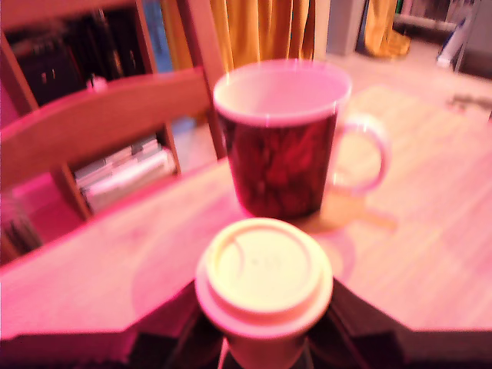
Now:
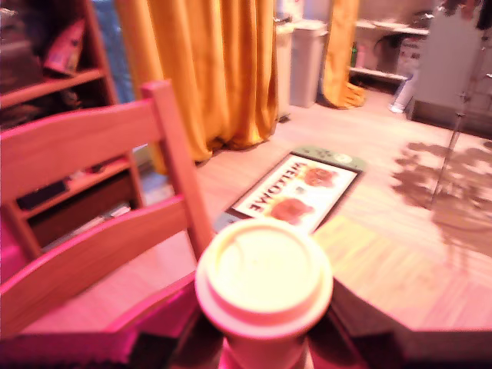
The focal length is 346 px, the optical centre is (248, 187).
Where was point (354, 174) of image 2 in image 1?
hidden
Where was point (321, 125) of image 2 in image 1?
[359, 75]
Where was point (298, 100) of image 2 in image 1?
[336, 47]
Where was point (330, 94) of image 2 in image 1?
[371, 41]
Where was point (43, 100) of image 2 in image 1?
[72, 19]
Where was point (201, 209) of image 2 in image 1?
hidden
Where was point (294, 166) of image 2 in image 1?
hidden
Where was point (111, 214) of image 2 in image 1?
[139, 147]
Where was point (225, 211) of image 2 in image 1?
hidden
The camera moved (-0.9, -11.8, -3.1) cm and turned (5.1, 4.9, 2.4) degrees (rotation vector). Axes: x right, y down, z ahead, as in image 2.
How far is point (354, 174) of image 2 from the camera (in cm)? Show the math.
In image 1: hidden, so can't triangulate
Estimated depth ≈ 181.5 cm
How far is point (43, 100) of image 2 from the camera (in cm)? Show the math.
In image 1: (72, 19)
Lens distortion: small
Corrected for the turn = (72, 19) rotated by (-5.1, -4.9, -2.4) degrees = (34, 57)
Disparity in y = 57 − 100 = -43 px
Pixels from centre = 57 − 187 = -130 px
Depth = (focal length × move down − pixels from centre × move ahead) / disparity = (346 × (-11.8) − (-130) × (-3.1)) / (-43) = (-4082.8 − 403) / (-43) = -4485.8 / (-43) = 104.3 cm
